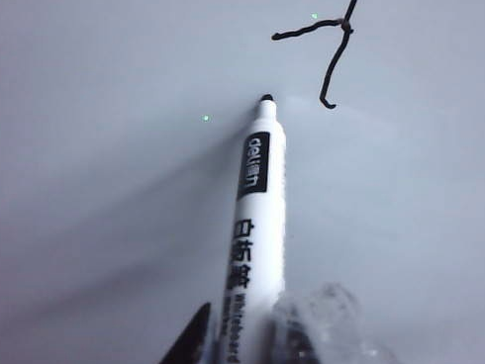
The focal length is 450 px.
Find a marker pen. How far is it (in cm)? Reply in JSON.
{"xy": [253, 284], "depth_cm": 10.1}
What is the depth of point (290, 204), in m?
0.183
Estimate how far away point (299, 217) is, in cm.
18.4
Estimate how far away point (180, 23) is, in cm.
17.4
